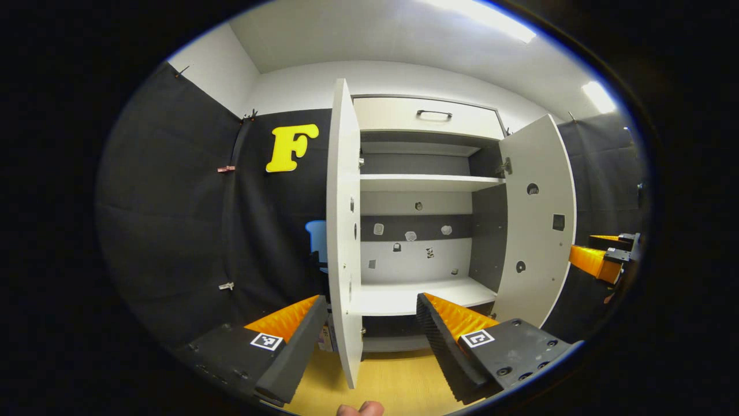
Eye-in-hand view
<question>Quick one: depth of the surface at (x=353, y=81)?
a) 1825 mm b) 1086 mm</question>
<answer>b</answer>
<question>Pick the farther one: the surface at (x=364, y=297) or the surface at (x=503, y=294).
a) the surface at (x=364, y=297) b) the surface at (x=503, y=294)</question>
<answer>a</answer>
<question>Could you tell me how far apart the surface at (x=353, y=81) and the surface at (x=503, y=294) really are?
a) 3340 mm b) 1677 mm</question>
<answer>b</answer>
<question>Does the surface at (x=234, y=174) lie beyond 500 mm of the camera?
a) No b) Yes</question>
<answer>b</answer>
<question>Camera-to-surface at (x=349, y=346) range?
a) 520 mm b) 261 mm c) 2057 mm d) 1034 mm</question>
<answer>b</answer>
